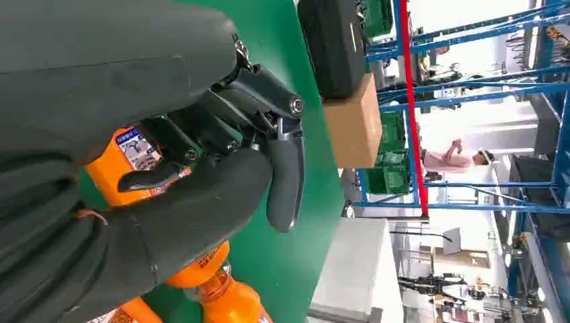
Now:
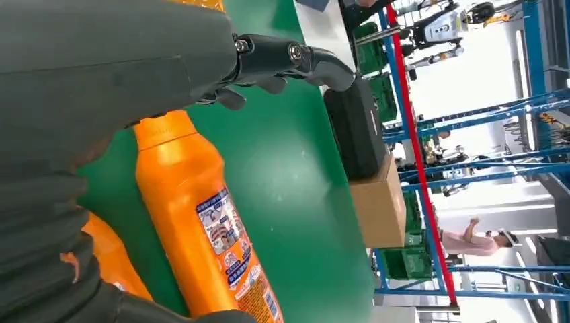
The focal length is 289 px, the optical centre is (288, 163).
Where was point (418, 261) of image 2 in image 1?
[397, 178]
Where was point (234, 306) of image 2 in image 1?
hidden
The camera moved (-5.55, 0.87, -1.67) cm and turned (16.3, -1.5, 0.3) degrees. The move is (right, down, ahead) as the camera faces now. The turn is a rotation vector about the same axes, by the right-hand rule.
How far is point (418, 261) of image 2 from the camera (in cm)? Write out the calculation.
Match in image 1: (397, 178)
Lens distortion: small
Corrected for the turn = (397, 178) rotated by (-16.3, 1.5, -0.3) degrees = (413, 264)
Disparity in x = 413 - 418 = -5 px, too small to triangulate
Estimated depth ≈ 263.2 cm
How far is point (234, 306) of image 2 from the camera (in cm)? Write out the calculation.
Match in image 1: hidden, so can't triangulate
Estimated depth ≈ 25.9 cm
